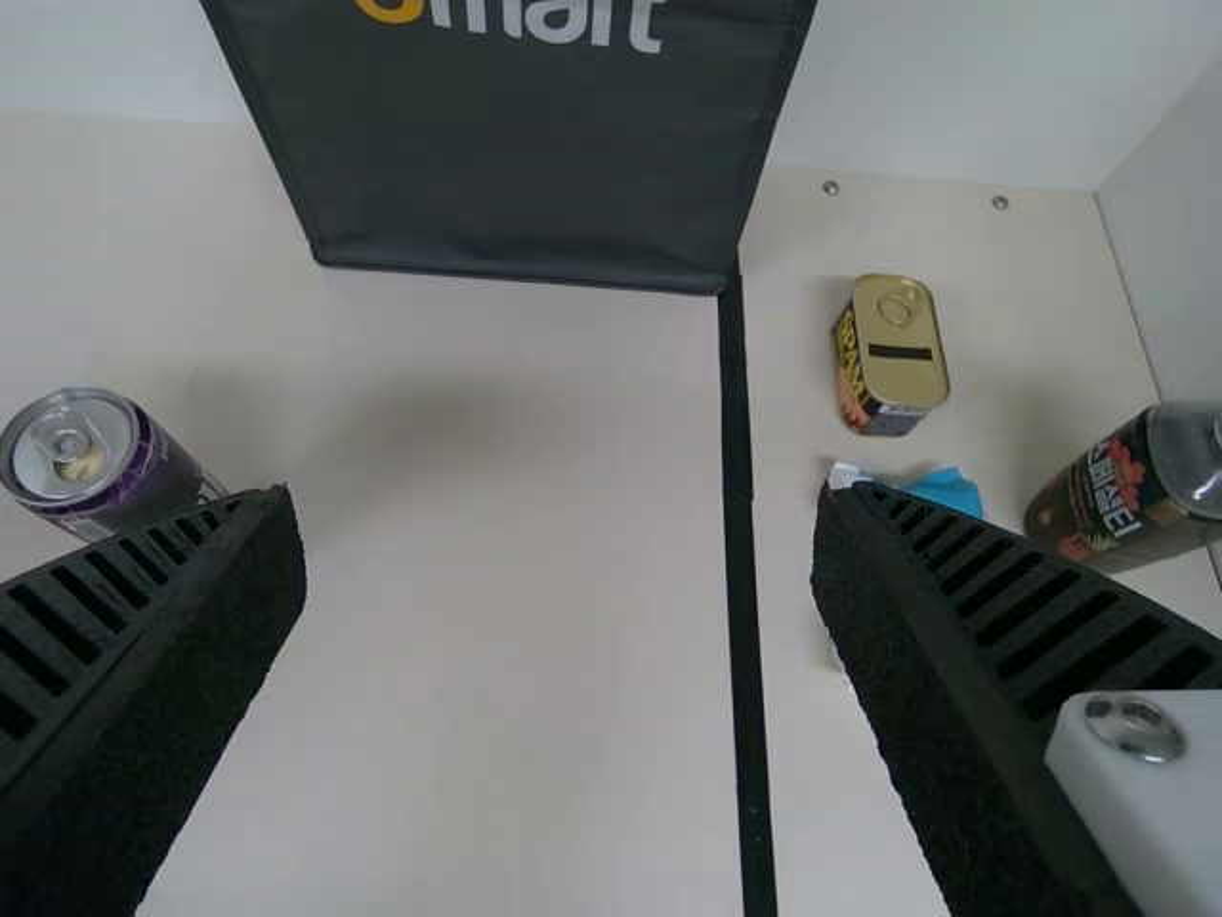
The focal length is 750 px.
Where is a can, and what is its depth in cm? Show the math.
Location: (113, 465)
Edges: (53, 524), (151, 420)
Size in the image = √((151 − 53)² + (524 − 420)²) = 143 px
True size ≈ 5.4 cm
Distance = focal length × true size ÷ size in the image = 750 × 5.4 ÷ 143 = 28.3 cm
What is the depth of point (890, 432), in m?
0.489
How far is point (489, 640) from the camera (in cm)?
42.5
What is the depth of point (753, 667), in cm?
42.9
